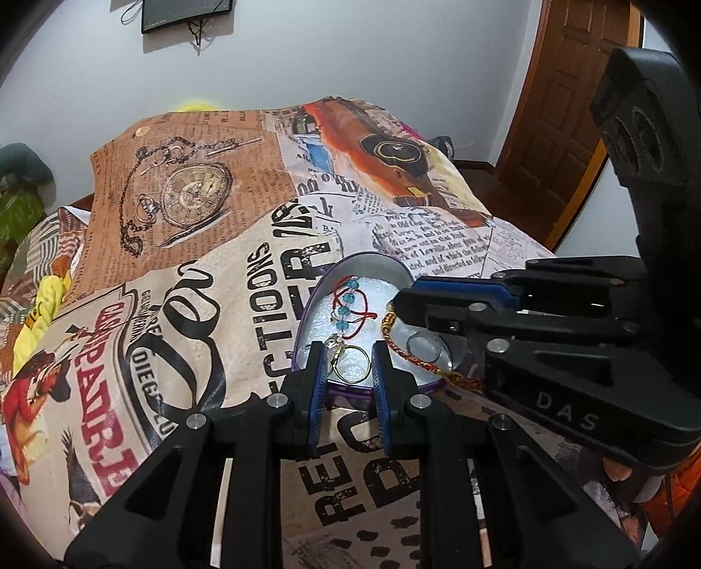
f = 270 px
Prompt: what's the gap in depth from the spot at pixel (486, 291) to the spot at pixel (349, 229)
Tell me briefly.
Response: Estimated 12.4 cm.

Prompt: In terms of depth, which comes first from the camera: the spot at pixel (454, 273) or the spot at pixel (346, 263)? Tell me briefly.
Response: The spot at pixel (346, 263) is in front.

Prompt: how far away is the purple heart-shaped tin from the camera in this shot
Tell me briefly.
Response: Around 18.1 cm.

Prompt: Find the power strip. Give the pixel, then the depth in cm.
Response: This photo doesn't show any power strip.

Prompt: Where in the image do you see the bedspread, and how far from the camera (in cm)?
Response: (219, 307), 18.9 cm

